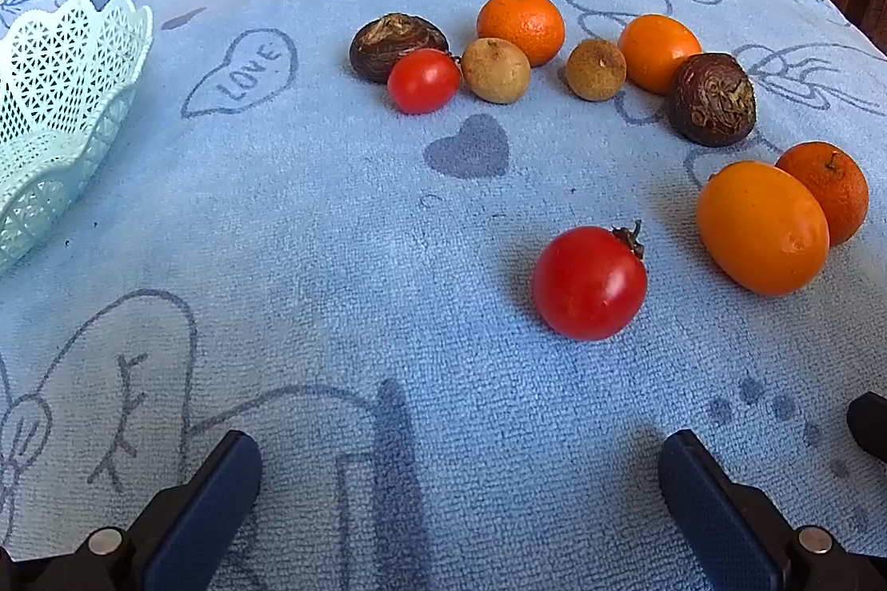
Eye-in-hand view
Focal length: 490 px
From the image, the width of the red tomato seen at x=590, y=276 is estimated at three centimetres.
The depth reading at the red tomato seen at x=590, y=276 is eleven centimetres.
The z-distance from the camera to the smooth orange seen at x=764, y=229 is twelve centimetres.
